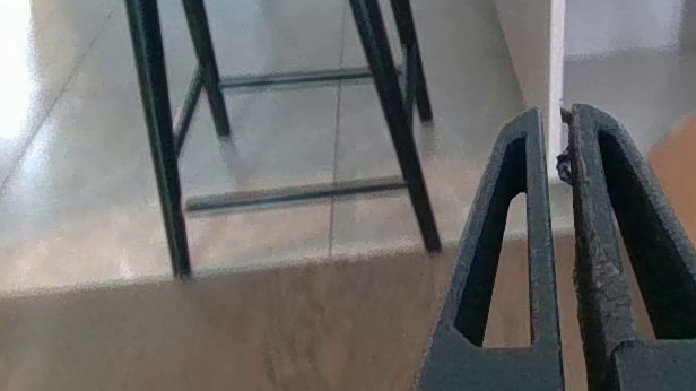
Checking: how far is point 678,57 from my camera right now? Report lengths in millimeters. 1259 mm
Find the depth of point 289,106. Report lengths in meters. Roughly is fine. 1.54 m
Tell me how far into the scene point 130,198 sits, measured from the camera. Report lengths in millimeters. 1386 mm
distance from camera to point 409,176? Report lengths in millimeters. 1082 mm
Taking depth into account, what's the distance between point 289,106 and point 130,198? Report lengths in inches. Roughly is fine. 14 in
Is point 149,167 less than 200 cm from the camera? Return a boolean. true
